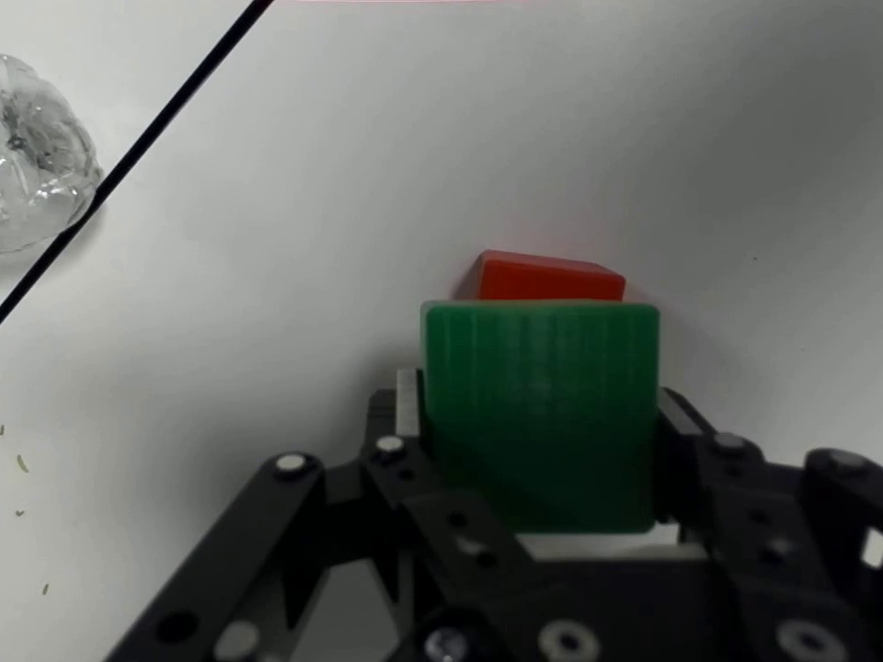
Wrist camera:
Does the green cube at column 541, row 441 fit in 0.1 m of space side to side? Yes
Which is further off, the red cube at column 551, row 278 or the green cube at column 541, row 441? The red cube
